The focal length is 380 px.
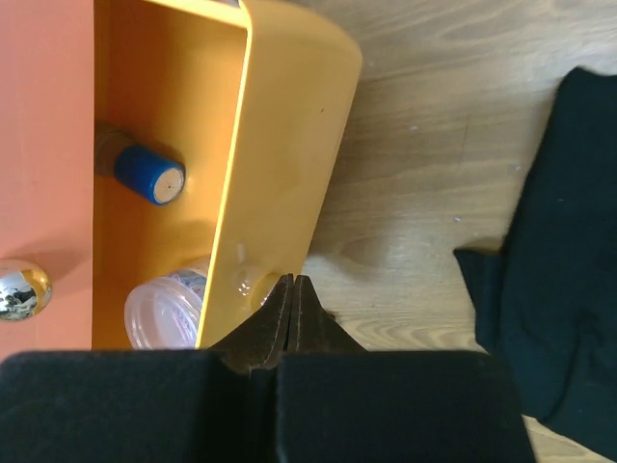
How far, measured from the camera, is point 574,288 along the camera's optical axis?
216mm

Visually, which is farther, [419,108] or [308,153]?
[419,108]

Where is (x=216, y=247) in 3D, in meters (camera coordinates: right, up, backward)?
(-0.032, -0.005, -0.129)

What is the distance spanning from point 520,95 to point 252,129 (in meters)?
0.183

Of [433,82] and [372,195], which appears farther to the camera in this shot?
[372,195]

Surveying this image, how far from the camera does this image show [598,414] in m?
0.229

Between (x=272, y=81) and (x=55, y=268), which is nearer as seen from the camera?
(x=272, y=81)

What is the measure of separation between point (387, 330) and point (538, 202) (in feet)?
0.504

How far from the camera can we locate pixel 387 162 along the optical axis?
271mm

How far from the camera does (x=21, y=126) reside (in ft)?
0.442

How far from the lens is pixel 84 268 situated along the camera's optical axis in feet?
0.563

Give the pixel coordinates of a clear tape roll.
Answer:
(162,311)

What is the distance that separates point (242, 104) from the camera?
10.8 centimetres

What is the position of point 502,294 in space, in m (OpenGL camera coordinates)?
(0.121, -0.039, -0.238)

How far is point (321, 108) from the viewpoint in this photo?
0.492 feet

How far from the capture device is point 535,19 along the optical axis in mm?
208

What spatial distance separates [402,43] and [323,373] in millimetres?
258

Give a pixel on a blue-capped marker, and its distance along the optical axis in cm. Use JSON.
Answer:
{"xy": [147, 173], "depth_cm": 23.7}

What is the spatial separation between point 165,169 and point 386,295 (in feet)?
0.613
